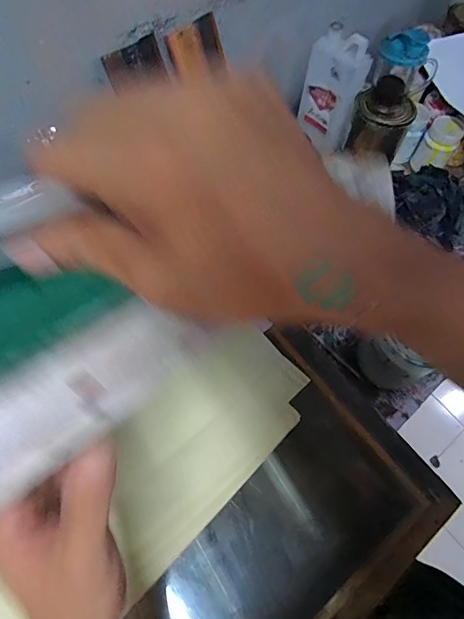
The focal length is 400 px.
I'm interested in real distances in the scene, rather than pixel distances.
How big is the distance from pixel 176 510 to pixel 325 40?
0.72 meters

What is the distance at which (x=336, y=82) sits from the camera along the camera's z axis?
2.264 ft

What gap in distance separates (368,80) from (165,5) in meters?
0.35

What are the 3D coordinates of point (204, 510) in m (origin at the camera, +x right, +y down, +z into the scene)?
(-0.028, 0.204, 0.408)

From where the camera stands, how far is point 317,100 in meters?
0.75

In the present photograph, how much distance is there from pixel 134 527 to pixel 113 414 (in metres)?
0.29

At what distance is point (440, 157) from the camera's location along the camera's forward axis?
77.4cm

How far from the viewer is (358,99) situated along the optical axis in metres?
0.69

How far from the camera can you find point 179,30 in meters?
0.59

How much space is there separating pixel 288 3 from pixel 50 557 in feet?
2.85

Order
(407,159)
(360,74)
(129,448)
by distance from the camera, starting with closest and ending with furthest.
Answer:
(129,448), (360,74), (407,159)

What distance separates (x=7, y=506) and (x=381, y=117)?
74.5 centimetres

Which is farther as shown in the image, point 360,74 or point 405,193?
point 405,193

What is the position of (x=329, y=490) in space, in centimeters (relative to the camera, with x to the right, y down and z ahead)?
(13.7, 25.3, 56.3)

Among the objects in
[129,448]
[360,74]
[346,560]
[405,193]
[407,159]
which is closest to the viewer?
[129,448]

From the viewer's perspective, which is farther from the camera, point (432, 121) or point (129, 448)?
point (432, 121)

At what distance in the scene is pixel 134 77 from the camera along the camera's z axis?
1.896 feet

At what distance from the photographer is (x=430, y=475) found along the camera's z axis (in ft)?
1.44

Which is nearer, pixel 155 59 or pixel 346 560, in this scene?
pixel 346 560

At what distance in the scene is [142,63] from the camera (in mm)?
582

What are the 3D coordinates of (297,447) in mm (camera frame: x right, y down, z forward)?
(96, 204, 594)

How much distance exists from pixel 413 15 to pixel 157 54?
2.248 ft

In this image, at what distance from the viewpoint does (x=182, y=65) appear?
613 mm
